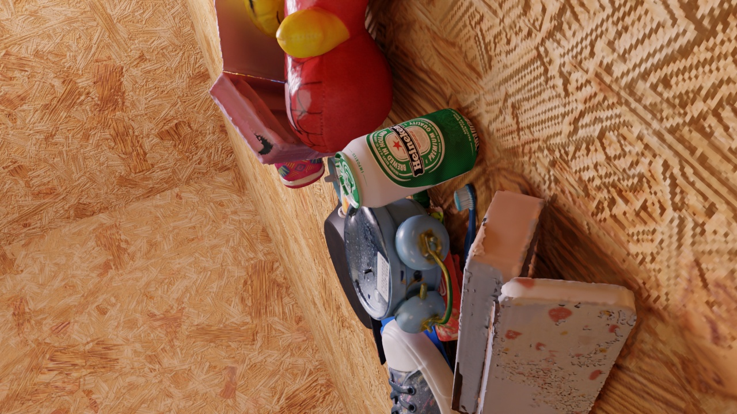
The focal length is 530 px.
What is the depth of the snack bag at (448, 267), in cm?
51.4
